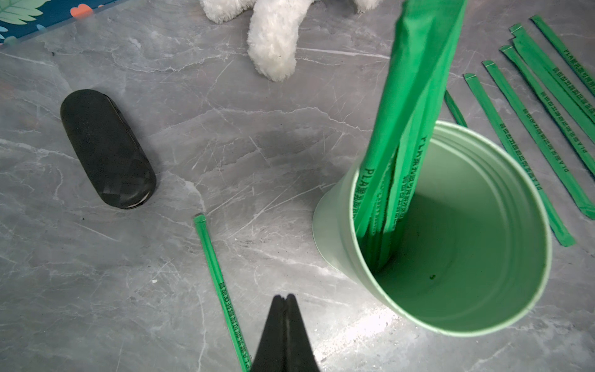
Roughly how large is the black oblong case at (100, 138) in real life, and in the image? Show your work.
True span ≈ 16.7 cm
Edge pixels: (75, 91), (138, 205)
Apparent span = sqrt((138 - 75)^2 + (205 - 91)^2) = 130 px
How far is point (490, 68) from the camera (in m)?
0.298
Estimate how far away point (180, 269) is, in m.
0.250
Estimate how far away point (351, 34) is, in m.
0.312
